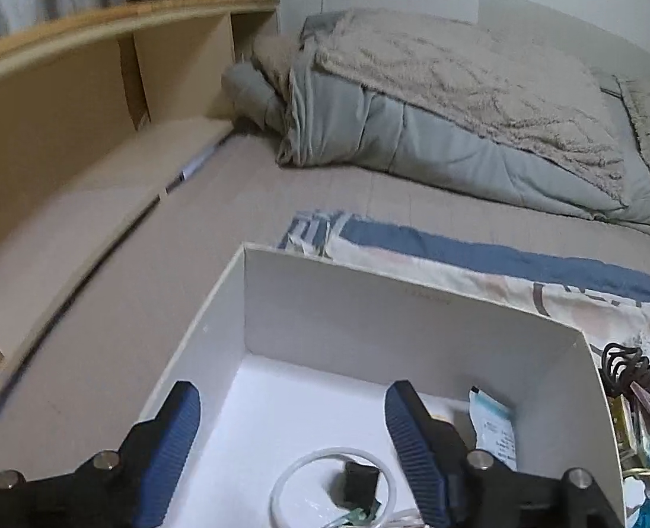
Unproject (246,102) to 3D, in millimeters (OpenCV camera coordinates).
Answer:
(-149, -327, 668)

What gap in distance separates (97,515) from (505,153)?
2.328 ft

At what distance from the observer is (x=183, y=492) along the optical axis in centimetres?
19.9

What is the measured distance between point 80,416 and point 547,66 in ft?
3.447

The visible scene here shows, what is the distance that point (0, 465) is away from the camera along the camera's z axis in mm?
193

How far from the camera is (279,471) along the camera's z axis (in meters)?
0.228

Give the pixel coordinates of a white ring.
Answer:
[333, 496]

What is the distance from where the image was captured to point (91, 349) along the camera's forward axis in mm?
308

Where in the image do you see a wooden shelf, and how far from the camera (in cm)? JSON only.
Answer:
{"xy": [26, 127], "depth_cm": 43.7}

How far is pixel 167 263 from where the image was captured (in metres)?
0.415

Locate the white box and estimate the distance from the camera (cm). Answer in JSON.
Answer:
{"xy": [407, 305], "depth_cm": 24.1}

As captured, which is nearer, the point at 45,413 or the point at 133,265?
the point at 45,413

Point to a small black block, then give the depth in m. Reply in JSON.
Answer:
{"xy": [359, 480], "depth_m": 0.214}

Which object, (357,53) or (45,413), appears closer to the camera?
(45,413)

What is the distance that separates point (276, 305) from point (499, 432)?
210mm

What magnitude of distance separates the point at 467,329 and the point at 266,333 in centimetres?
15.4

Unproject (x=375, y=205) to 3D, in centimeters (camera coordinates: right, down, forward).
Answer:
(7.8, -9.0, 55.0)

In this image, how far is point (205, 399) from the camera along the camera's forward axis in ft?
0.718

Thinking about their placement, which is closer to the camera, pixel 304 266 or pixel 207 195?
pixel 304 266

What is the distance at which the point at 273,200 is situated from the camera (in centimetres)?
53.8

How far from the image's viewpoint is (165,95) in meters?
0.742
